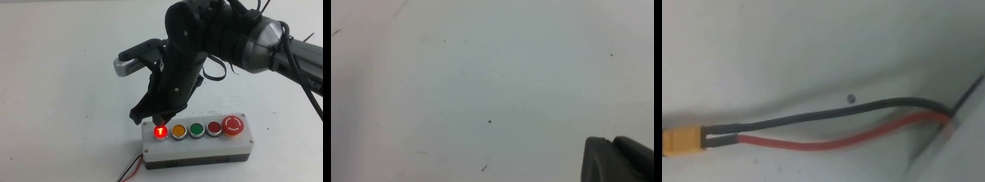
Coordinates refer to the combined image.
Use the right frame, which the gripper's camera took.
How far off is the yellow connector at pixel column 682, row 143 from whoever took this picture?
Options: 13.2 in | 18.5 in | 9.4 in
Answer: 9.4 in
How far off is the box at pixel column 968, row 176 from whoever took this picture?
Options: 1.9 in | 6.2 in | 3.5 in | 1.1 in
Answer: 6.2 in
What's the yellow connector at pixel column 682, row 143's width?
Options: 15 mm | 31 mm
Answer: 15 mm
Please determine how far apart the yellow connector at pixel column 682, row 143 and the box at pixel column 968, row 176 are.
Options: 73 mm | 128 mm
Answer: 128 mm
